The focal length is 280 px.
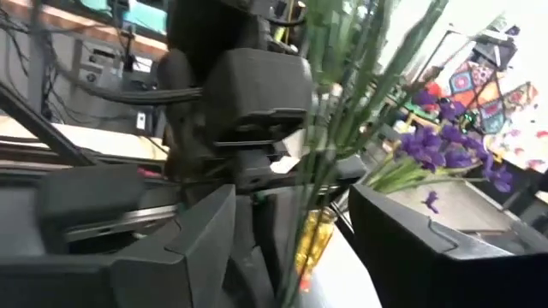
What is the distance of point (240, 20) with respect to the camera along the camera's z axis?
0.164 m

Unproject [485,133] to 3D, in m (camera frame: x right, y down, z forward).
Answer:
(3.307, -0.284, 4.295)

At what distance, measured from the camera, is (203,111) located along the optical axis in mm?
162

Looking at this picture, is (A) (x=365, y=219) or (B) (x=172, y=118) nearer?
(A) (x=365, y=219)

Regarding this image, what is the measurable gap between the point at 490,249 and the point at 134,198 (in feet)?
0.420

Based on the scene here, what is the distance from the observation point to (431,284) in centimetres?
6.0

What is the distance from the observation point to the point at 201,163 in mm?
160

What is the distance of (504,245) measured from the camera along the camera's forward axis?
2.456 metres

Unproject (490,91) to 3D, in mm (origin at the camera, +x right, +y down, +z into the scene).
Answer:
(3213, -894, 4088)

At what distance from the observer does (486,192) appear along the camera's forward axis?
4.343 metres

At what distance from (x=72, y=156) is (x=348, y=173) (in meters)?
0.443

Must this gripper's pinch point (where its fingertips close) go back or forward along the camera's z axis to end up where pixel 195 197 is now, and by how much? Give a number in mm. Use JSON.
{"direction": "forward", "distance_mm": 44}

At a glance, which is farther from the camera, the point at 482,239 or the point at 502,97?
the point at 502,97

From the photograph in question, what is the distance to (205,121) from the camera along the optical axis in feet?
0.527

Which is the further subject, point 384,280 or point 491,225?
point 491,225

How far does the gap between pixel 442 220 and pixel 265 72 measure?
11.473ft

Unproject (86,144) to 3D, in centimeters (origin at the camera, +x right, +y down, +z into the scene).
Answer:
(-36.6, -1.4, 53.8)

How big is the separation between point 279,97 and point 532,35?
16.573ft

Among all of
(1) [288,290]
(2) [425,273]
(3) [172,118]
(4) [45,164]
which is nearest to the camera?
(2) [425,273]

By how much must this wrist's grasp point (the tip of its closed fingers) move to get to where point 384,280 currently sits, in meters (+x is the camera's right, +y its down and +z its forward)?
(0.022, 0.019, -0.029)

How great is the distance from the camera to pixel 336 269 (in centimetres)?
52.1

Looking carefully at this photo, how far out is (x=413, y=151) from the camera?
0.329 meters

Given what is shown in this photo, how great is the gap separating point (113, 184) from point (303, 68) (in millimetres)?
103

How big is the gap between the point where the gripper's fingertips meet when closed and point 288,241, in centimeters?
5.0

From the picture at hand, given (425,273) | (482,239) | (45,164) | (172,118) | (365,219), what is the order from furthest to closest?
1. (482,239)
2. (45,164)
3. (172,118)
4. (365,219)
5. (425,273)

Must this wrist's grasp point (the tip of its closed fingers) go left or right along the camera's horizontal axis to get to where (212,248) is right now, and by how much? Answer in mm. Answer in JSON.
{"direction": "left", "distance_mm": 27}

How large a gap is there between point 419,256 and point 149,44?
59.59 inches
